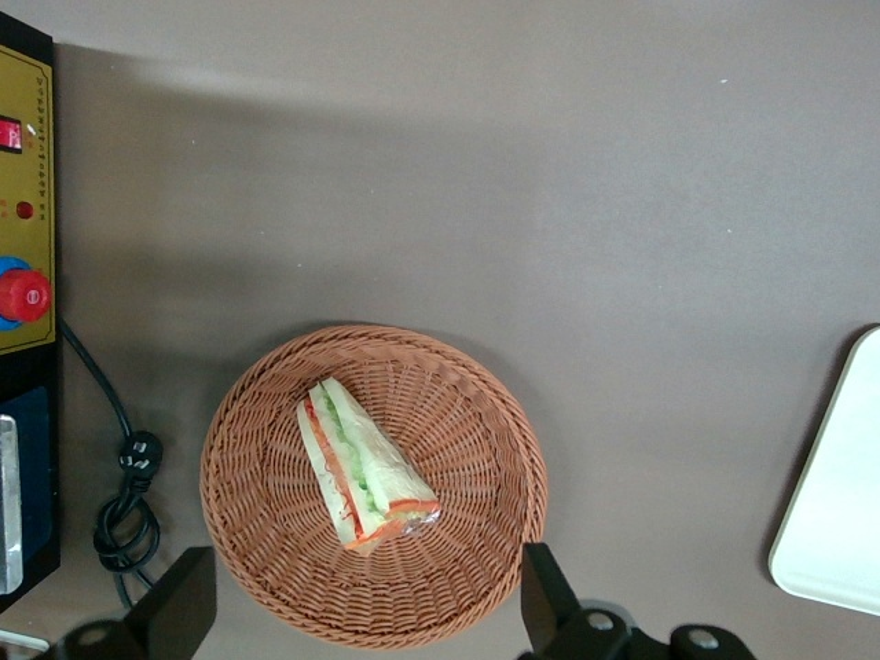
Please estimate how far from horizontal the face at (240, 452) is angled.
about 60°
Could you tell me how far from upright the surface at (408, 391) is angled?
about 87°
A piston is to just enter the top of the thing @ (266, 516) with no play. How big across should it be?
about 0.271 meters
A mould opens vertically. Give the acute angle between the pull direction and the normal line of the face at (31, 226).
about 88°
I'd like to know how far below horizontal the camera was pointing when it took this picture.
about 80°
